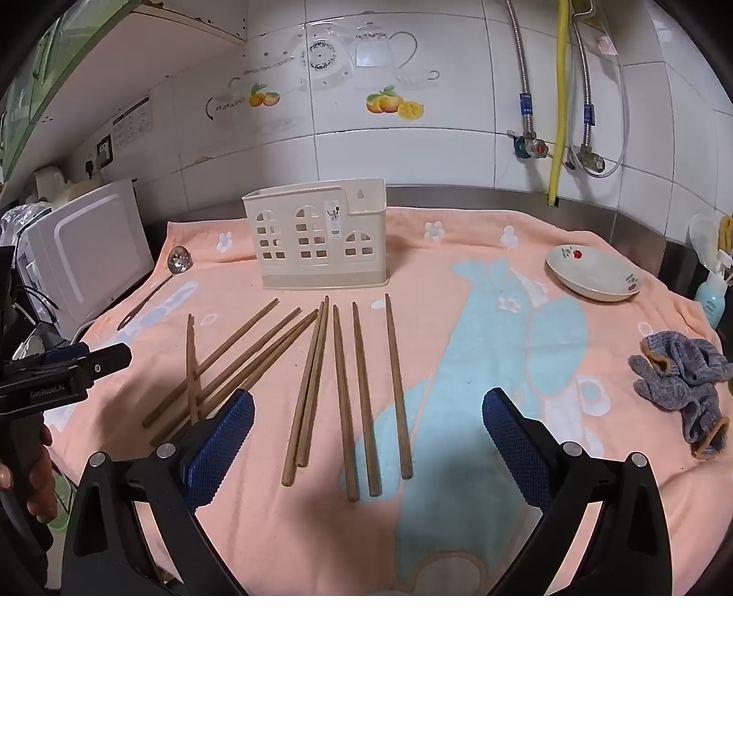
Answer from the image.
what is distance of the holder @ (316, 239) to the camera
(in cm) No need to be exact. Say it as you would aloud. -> Thirty-six centimetres.
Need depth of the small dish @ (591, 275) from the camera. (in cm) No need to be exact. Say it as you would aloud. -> Thirty-six centimetres.
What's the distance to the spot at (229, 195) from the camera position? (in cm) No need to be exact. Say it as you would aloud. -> Fifty-one centimetres.
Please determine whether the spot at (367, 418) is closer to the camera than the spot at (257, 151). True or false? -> True.
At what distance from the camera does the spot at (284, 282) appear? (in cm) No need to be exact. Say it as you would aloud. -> Forty centimetres.
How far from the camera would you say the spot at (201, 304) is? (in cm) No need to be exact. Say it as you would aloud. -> Thirty-nine centimetres.
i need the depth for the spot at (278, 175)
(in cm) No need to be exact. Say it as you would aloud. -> Forty-nine centimetres.
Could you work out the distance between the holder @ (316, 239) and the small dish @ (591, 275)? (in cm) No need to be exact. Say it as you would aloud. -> Forty-five centimetres.
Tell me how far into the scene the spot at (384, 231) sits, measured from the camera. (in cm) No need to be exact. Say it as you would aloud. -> Thirty-six centimetres.
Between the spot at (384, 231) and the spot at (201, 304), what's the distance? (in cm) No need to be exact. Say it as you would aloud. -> Thirty centimetres.
